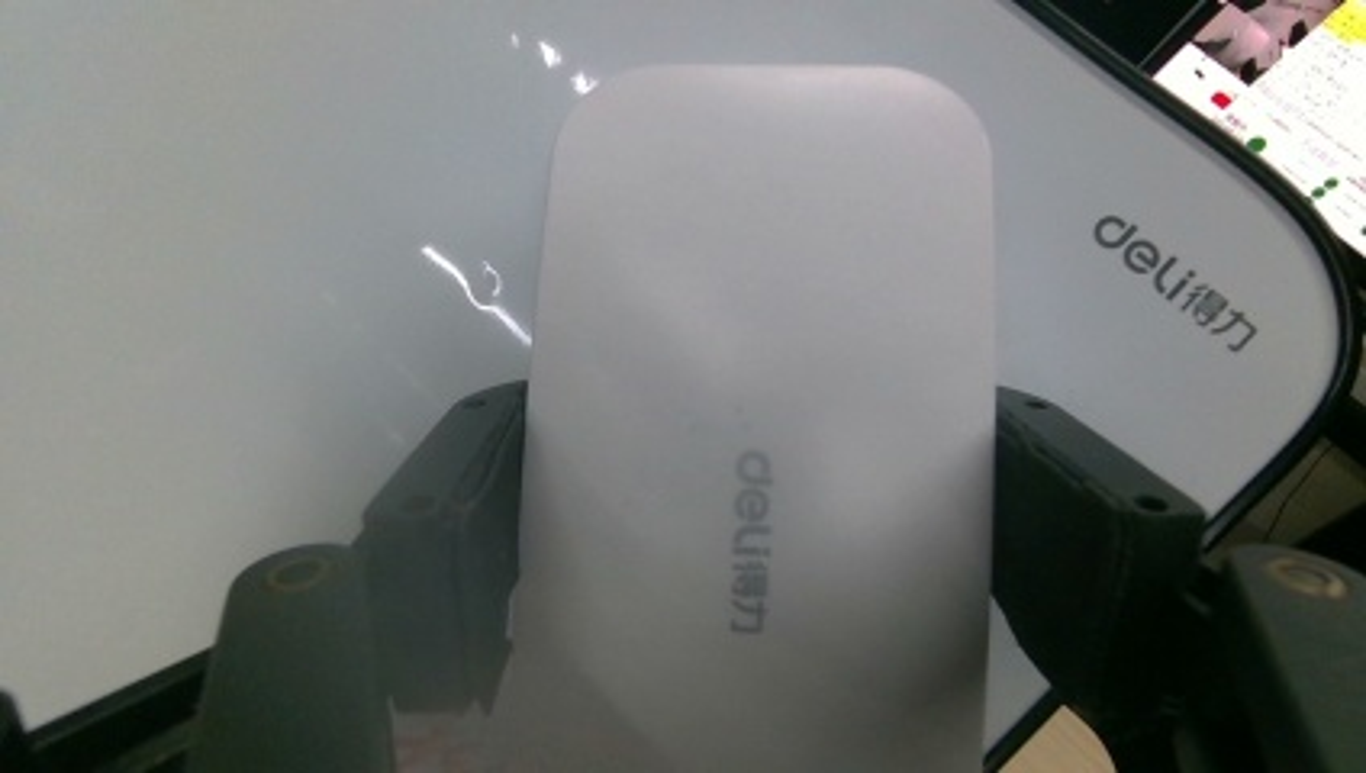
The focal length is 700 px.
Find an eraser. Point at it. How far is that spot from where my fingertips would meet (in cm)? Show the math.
Where the fingertips would meet: pixel (737, 426), depth ≈ 11.2 cm
Eraser: pixel (765, 420), depth ≈ 8.4 cm
Forward = object depth − fingertip depth = 8.4 − 11.2 = -2.8 cm
Right of the fingertips ≈ 0.1 cm
Down from the fingertips ≈ -0.2 cm
Straight-line distance = √(forward² + right² + down²) = √((-2.8)² + 0.1² + (-0.2)²) = 2.8 cm
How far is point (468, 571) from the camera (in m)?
0.072
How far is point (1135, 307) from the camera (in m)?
0.116
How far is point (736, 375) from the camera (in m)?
0.085
